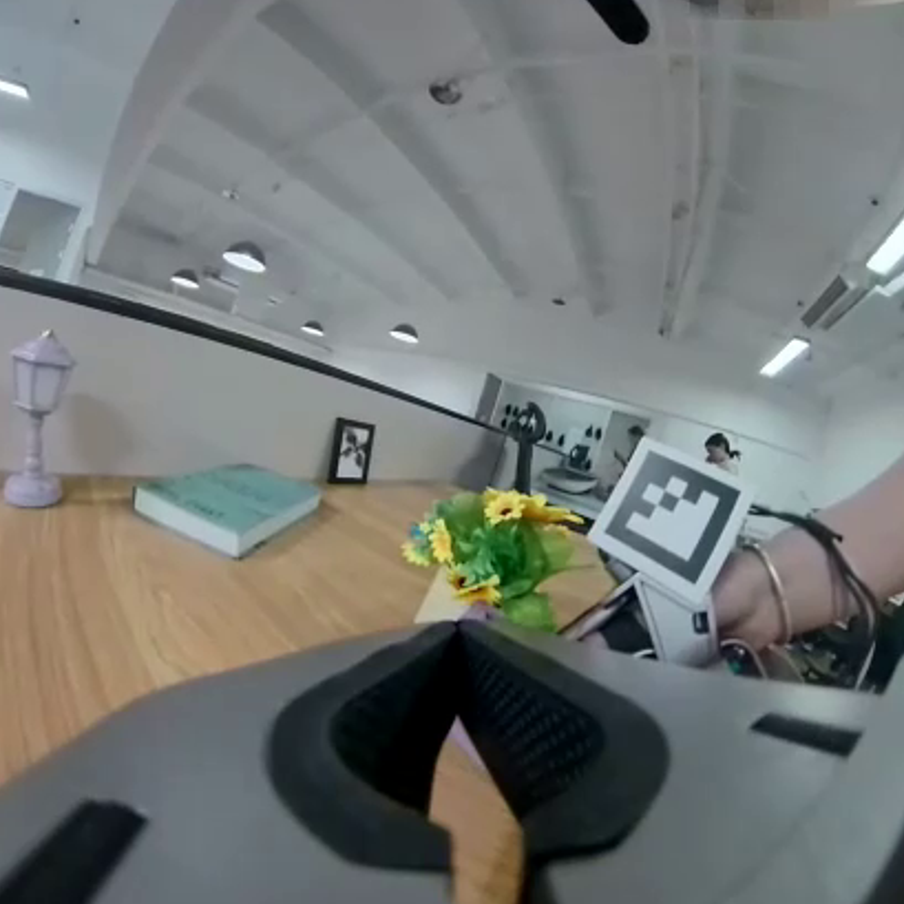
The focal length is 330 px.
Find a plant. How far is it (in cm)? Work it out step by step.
Location: (493, 549)
Edges: (475, 602), (507, 492)
Size in the image = √((507 - 475)² + (602 - 492)²) = 115 px
Actual size ≈ 9.7 cm
Depth = focal length · actual size / size in the image = 330 · 9.7 / 115 = 27.8 cm
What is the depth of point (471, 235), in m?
3.871
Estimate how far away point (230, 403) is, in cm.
50.5
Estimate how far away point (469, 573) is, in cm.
24.7
